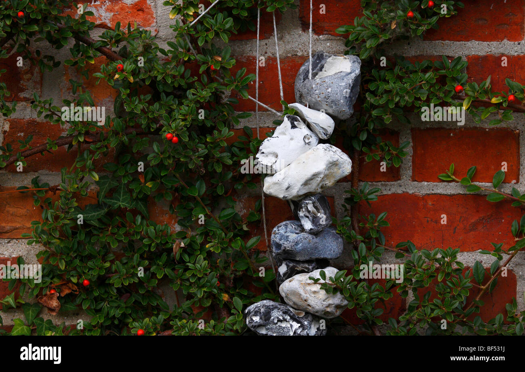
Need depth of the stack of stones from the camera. 0.769 meters.
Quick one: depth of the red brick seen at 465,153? 0.829 meters.
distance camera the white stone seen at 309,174 0.740 meters.
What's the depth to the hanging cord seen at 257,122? 0.832 meters.
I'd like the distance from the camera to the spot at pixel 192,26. 0.807 meters.
